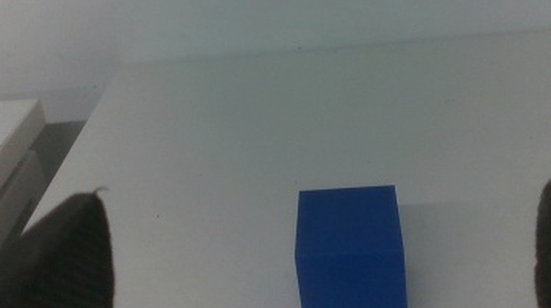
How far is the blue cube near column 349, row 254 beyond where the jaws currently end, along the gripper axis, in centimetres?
~15.7 centimetres
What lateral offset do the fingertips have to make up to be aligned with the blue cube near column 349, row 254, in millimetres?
right by 18 millimetres
